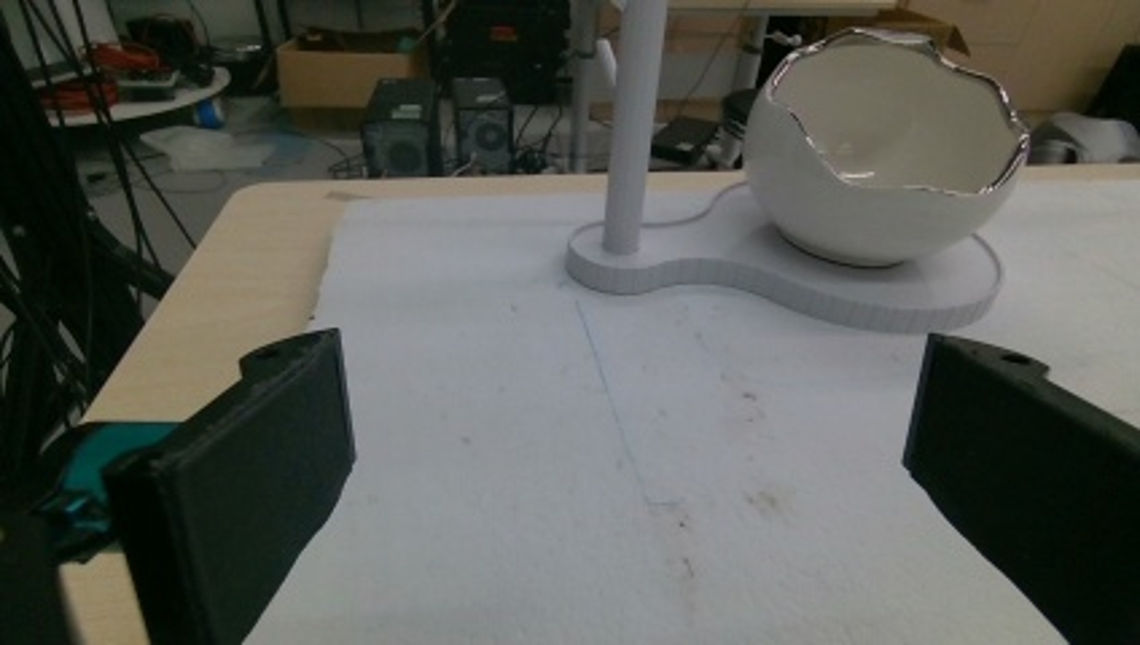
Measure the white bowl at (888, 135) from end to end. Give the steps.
Physical size: about 12.7 cm
Edge pixels: (769, 84), (985, 219)
Size in the image = sqrt((985 - 769)^2 + (219 - 84)^2) = 255 px
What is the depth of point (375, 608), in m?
0.171
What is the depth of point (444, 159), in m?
1.764
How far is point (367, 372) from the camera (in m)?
0.254
